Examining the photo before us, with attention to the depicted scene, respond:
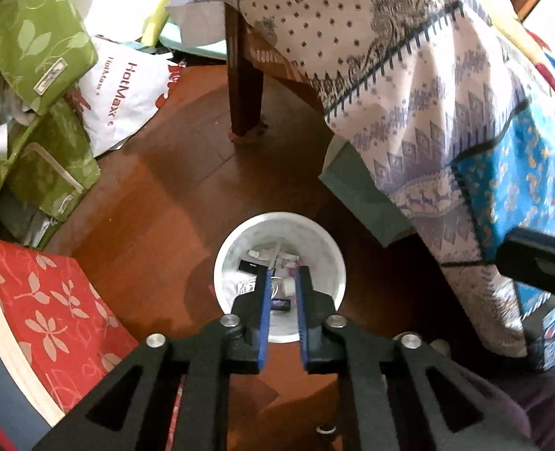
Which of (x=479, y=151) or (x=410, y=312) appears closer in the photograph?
(x=479, y=151)

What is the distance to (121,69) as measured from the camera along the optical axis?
397 millimetres

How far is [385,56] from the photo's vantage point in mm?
147

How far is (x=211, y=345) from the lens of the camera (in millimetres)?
69

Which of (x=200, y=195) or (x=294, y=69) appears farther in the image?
(x=200, y=195)

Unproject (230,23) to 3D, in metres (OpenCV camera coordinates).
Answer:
(-0.075, -0.302, 0.265)

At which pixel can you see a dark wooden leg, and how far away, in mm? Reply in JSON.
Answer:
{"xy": [244, 81], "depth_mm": 392}

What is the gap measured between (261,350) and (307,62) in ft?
0.832

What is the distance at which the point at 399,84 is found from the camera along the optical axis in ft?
0.494

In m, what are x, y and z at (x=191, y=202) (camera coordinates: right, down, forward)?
(-0.201, -0.053, 0.539)

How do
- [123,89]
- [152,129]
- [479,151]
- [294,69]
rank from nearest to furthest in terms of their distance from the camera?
[479,151], [294,69], [123,89], [152,129]

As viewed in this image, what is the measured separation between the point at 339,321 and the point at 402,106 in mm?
175

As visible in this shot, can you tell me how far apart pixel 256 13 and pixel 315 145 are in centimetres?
42.4

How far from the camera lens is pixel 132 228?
50.6cm

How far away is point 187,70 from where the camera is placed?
629 mm

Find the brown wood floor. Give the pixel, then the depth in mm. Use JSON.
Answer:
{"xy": [158, 211], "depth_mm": 523}

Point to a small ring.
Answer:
[324, 428]

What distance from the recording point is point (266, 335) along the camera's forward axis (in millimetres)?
81

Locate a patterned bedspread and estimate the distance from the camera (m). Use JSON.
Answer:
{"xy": [421, 90], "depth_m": 0.146}

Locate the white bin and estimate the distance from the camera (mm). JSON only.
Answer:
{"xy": [325, 246], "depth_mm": 357}

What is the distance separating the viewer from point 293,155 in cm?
59.4

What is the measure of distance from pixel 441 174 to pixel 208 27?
0.382 m

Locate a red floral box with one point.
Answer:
(51, 306)
